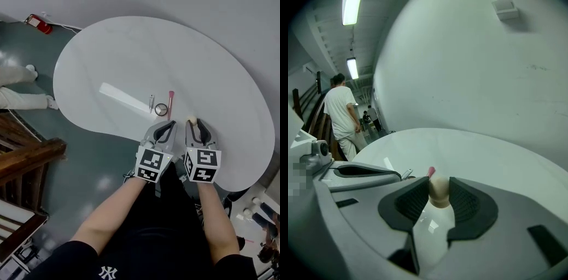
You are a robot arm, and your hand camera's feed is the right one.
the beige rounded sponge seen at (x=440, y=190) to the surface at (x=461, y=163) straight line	0.170m
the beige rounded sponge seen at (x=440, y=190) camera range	0.105m
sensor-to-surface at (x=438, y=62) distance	0.379m
